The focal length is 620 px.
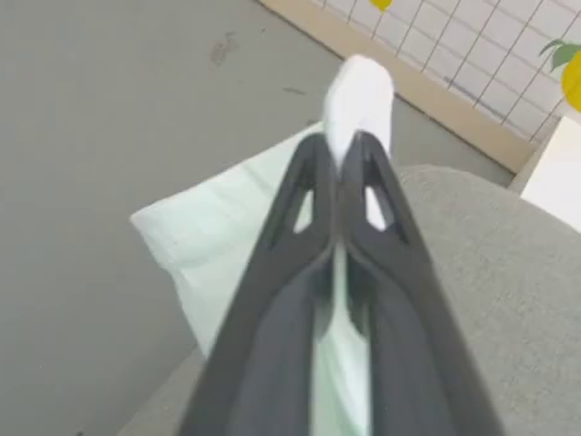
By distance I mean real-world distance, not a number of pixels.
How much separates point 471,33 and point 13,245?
67.7 cm

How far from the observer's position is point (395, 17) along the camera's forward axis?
947mm

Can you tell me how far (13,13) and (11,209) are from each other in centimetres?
37.0

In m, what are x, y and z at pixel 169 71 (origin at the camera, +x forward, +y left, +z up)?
(0.946, 0.189, 0.228)

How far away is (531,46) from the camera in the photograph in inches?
33.50

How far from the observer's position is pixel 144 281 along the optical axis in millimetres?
736

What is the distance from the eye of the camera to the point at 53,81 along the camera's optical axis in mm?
875

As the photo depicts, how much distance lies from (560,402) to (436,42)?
705mm

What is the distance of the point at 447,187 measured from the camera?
0.435 metres

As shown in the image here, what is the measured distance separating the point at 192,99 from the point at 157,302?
0.336m

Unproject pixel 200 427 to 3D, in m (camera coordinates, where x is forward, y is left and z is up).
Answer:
(0.067, 0.009, -0.021)

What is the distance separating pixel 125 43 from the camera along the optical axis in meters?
0.958

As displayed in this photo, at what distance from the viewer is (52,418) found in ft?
2.068

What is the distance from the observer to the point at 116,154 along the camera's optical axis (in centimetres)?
83.2

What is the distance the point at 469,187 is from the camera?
0.443 m

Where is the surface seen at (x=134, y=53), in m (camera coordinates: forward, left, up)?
(0.948, 0.245, 0.257)
